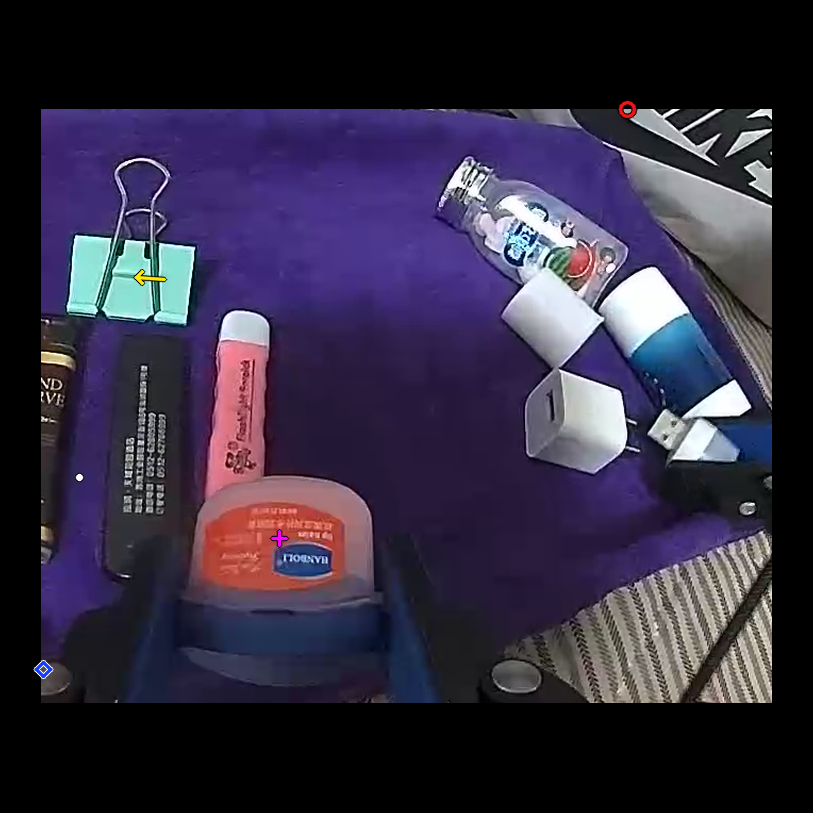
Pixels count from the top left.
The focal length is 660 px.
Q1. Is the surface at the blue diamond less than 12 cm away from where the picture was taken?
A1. yes

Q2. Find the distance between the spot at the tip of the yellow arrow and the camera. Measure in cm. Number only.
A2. 19.8

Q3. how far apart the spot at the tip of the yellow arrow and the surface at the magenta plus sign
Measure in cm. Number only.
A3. 12.8

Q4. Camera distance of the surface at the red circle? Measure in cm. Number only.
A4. 30.1

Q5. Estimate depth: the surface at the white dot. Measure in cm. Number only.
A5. 17.1

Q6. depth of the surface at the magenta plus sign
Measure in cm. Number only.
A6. 11.0

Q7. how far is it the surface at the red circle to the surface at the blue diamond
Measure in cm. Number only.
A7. 33.9

